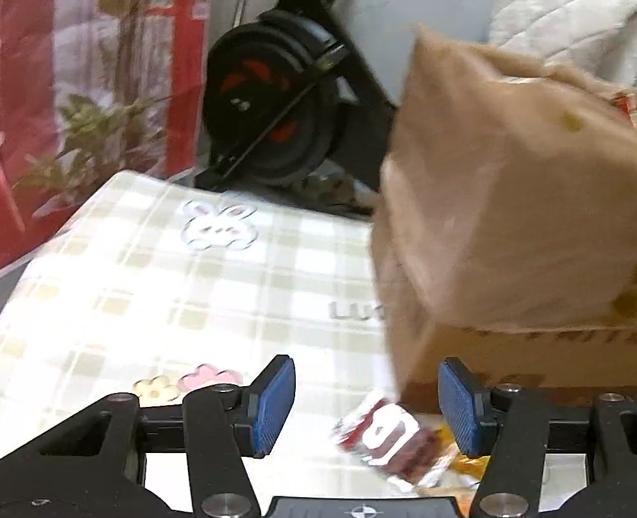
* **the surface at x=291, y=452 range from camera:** 28.3 cm.
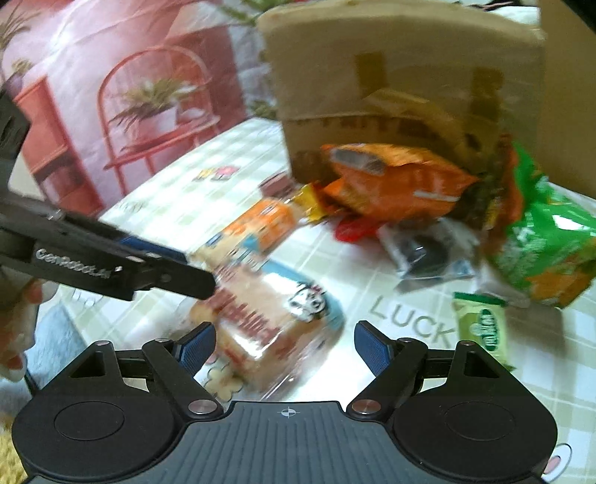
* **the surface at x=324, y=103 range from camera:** 26.1 cm.
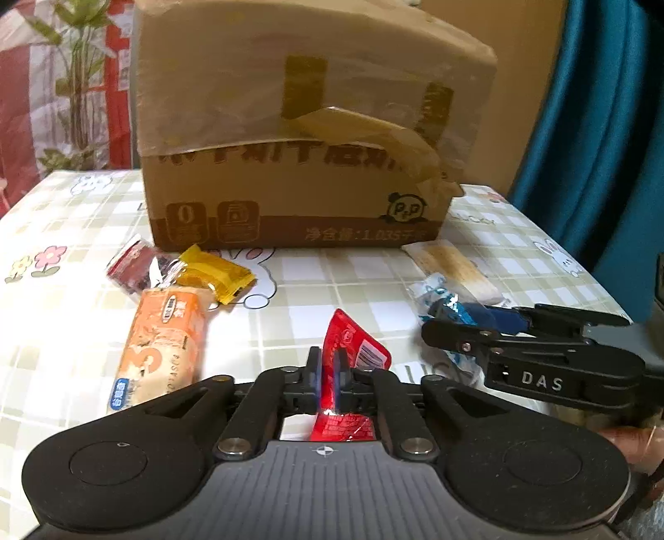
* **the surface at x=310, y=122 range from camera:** 19.8 cm.
